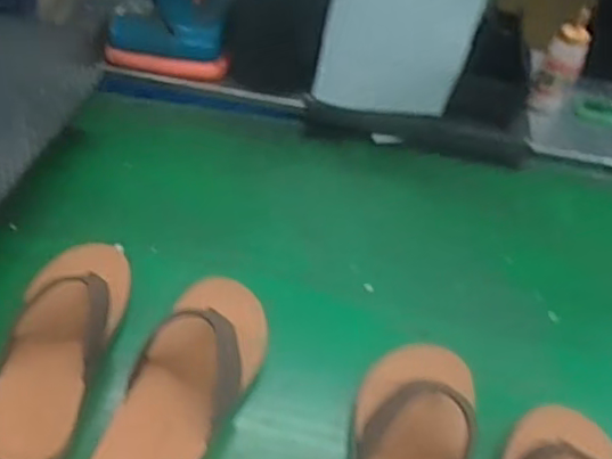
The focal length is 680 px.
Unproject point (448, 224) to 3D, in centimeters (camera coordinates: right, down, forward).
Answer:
(16.3, 0.0, 89.3)

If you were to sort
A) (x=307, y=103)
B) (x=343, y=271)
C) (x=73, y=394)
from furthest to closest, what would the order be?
(x=307, y=103), (x=343, y=271), (x=73, y=394)

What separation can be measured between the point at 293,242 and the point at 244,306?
0.133m

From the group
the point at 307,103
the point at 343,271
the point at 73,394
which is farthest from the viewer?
the point at 307,103

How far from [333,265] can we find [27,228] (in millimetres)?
377

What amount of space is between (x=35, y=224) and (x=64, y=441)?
361mm

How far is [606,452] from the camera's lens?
2.120 ft

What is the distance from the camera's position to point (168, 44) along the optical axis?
1084 millimetres

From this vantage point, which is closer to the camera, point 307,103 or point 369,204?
point 369,204

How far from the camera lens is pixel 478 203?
0.937 metres

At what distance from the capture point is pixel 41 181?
2.848ft

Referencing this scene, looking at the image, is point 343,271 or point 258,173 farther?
point 258,173

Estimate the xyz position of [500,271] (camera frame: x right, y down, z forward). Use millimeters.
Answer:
(215, 54, 853)

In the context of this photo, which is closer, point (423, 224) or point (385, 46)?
point (423, 224)

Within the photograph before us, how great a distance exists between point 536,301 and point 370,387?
25.8 centimetres

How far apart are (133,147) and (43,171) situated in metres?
0.135

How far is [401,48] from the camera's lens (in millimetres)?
981

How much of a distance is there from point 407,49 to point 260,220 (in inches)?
12.31

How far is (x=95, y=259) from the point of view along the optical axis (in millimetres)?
739

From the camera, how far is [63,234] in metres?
0.826

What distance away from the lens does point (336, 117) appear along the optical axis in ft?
3.460

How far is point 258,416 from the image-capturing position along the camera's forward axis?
0.646m

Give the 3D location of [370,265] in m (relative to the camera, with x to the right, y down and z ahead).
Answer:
(0.069, 0.045, 0.823)
